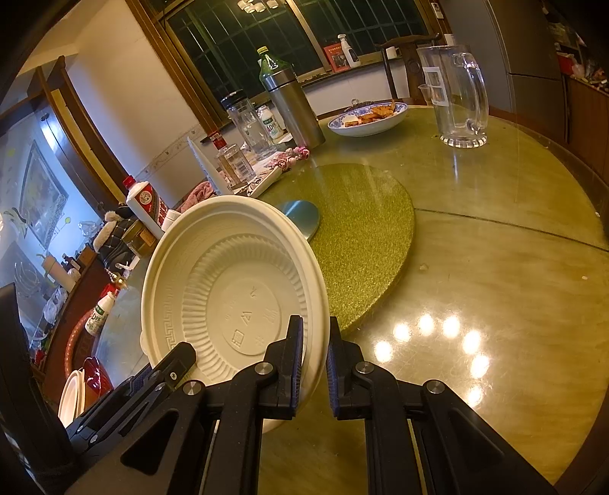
Question: Can you tell how far pixel <267, 409> is from the camera?
1. 3.3 cm
2. 6.7 cm
Answer: 2

Question: How far is the green round mat at <365, 236> from where the picture was taken?
1. 13.3 cm
2. 22.9 cm
Answer: 2

Question: Depth of pixel <283, 395> from the viewer?
1. 49.6 cm
2. 26.0 cm
3. 13.6 cm
4. 7.1 cm
Answer: 4

Question: Between pixel <411, 238> and pixel <247, 267>, which is at greater depth?
1. pixel <247, 267>
2. pixel <411, 238>
Answer: 2

